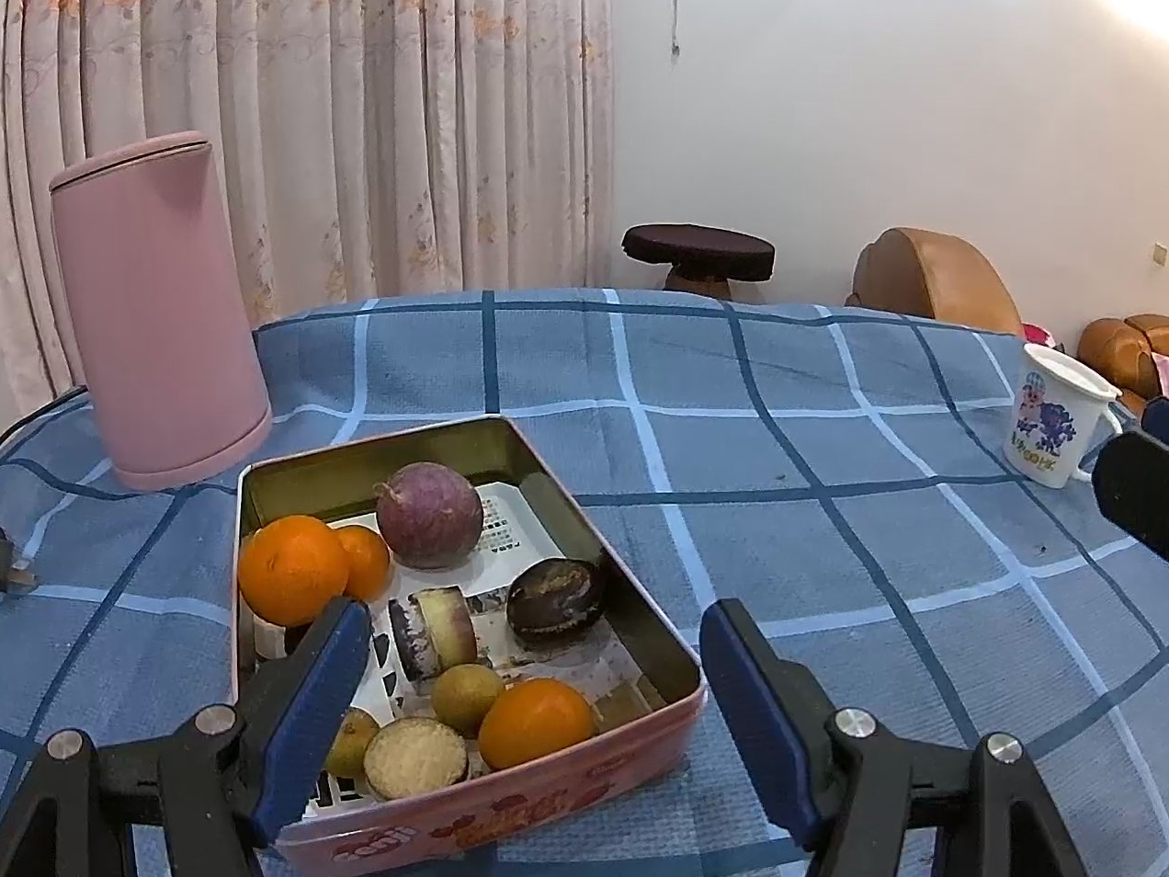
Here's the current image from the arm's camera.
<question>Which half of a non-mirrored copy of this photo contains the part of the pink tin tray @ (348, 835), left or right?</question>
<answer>left</answer>
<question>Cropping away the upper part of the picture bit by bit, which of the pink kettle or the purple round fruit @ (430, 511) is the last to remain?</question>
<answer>the purple round fruit</answer>
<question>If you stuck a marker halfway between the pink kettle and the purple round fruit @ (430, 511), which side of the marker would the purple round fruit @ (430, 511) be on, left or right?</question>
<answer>right</answer>
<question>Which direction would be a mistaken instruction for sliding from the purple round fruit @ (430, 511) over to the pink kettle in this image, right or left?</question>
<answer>right</answer>
